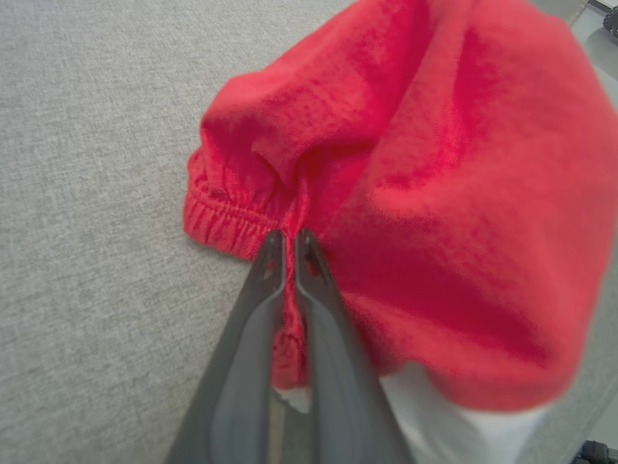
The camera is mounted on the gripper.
Depth comparison of the surface at (x=114, y=132) and the surface at (x=46, y=220): the farther is the surface at (x=114, y=132).
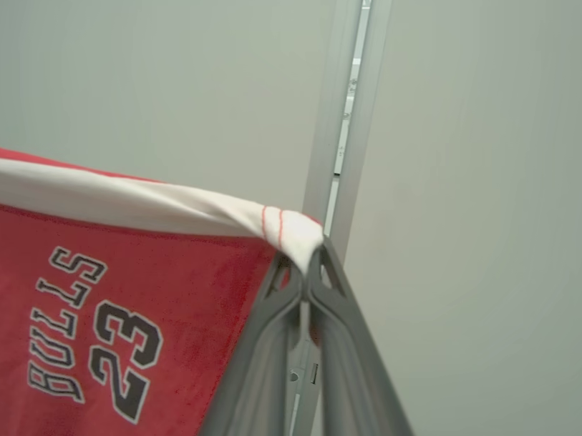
Depth comparison of the surface at (x=406, y=45) and the surface at (x=253, y=117): the farther is the surface at (x=253, y=117).
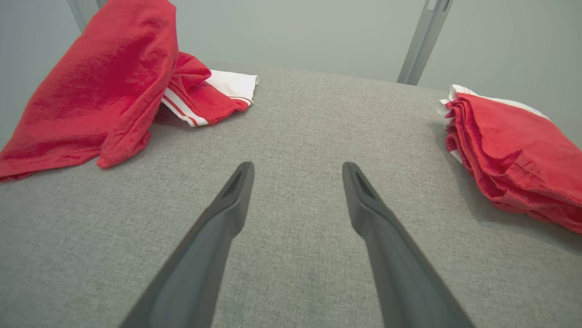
Depth comparison of the surface at (x=481, y=305) and the surface at (x=533, y=140): the farther is the surface at (x=533, y=140).
